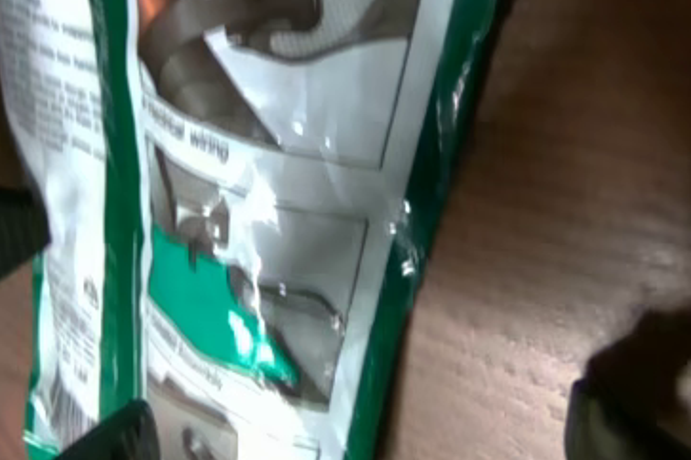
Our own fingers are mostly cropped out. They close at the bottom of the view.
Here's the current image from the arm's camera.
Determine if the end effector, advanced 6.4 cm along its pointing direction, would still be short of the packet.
no
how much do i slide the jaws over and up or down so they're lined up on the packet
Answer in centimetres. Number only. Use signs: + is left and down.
2, -5
